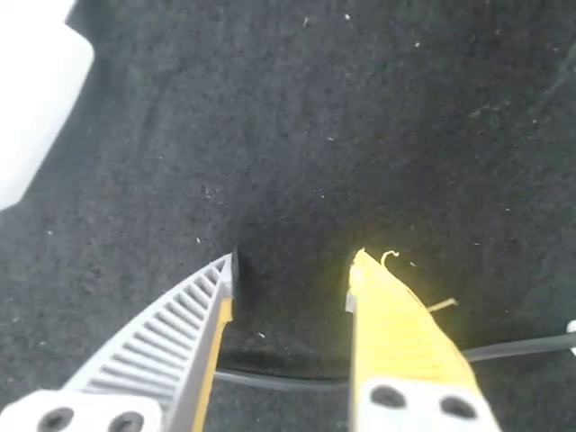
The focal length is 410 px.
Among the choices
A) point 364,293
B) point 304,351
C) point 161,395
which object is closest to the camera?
point 161,395

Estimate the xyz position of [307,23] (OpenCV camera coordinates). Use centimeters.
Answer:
(0.8, -4.7, 10.4)

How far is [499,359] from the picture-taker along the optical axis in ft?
0.43

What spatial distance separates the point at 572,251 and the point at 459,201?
38mm

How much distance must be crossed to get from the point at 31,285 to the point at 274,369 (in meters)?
0.08

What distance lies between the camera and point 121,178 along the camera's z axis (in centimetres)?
11.3

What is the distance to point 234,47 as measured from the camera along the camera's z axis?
0.10 m

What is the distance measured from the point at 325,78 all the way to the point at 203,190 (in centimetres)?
4.5

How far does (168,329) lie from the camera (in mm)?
89

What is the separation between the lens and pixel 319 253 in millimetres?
118

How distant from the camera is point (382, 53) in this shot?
106mm

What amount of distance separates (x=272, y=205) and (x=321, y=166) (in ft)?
0.06

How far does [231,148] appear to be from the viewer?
0.11m

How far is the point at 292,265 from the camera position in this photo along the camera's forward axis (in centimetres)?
11.9

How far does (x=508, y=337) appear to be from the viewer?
0.415 ft

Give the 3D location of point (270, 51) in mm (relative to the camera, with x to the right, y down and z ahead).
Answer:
(-2, -41, 105)

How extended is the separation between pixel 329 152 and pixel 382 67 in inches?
1.01

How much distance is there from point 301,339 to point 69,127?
8.8cm

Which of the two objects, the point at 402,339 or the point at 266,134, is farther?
the point at 266,134

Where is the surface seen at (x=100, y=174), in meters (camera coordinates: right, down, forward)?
(-0.048, -0.010, 0.111)

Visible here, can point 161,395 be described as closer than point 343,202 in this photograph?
Yes

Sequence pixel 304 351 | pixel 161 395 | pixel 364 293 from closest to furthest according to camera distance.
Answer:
pixel 161 395 → pixel 364 293 → pixel 304 351
